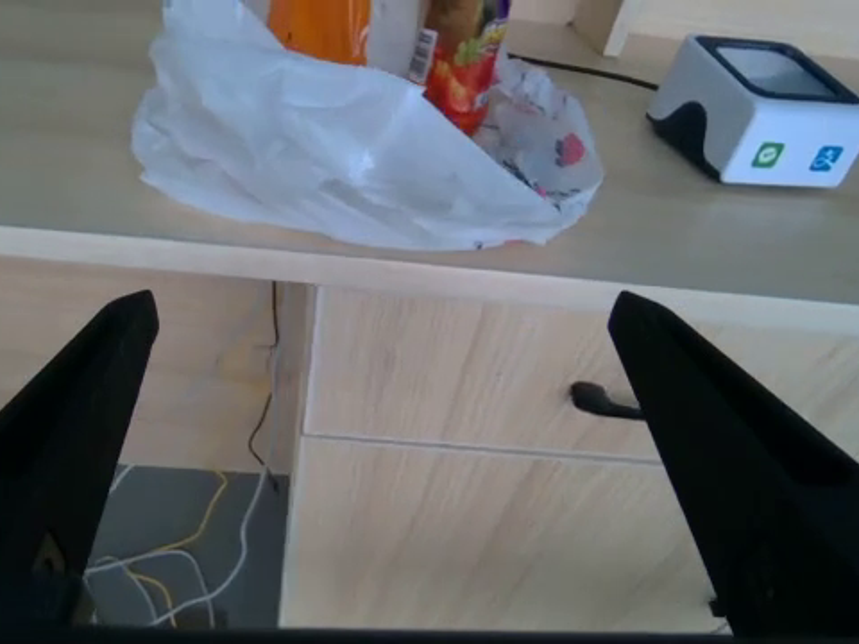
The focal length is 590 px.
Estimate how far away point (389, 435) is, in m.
0.405
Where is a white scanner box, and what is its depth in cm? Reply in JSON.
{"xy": [756, 110], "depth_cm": 38.2}
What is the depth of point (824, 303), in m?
0.322
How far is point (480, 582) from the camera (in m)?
0.551
